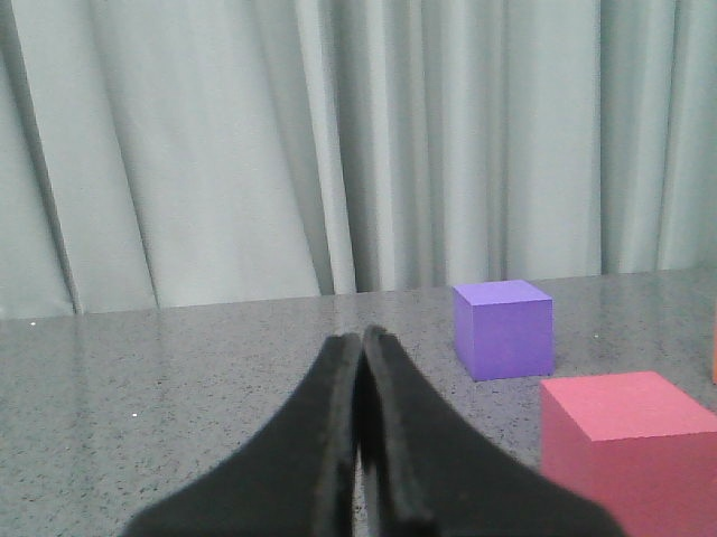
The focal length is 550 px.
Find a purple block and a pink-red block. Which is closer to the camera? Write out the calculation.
Purple block: pixel (501, 318), depth ≈ 40.7 cm
Pink-red block: pixel (631, 442), depth ≈ 22.4 cm
Depths: 22.4 < 40.7
Closer to the camera: pink-red block
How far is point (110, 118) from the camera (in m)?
0.628
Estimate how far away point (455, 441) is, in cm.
7.4
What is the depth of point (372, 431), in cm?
9.5
